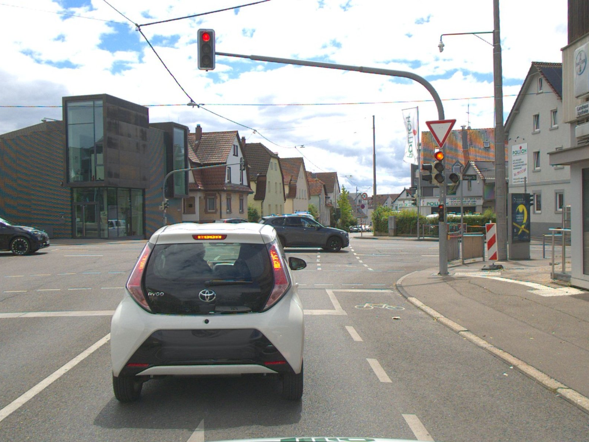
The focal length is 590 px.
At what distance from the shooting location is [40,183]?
43.9m

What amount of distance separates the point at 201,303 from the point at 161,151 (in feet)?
155

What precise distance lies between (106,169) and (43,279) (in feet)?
88.5

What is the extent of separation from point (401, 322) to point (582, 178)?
5.06 meters

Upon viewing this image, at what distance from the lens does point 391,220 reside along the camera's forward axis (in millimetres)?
48720

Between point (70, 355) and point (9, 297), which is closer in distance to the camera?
point (70, 355)

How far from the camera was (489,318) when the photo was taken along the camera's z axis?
9014 mm

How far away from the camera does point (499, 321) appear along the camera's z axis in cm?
877

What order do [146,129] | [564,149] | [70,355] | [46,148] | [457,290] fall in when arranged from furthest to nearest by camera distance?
[146,129], [46,148], [457,290], [564,149], [70,355]

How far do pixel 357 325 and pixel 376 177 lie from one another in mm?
49769

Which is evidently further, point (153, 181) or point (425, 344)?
point (153, 181)

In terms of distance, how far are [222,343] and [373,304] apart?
6.76 meters

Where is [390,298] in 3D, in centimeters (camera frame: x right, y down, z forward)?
(191, 147, 1183)

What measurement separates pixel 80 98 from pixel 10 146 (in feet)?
32.4

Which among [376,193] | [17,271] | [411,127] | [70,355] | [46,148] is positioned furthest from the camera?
[376,193]

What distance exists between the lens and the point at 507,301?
10458 mm

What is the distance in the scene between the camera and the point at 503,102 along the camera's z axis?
23.2m

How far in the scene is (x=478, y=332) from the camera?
8152 millimetres

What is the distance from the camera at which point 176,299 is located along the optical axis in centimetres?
478

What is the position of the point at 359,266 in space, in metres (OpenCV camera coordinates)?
(2.20, 1.46, 20.24)

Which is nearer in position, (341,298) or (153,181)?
(341,298)

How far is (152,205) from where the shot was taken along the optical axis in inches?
1918

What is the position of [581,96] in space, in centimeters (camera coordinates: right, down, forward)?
(517, -213, 1069)
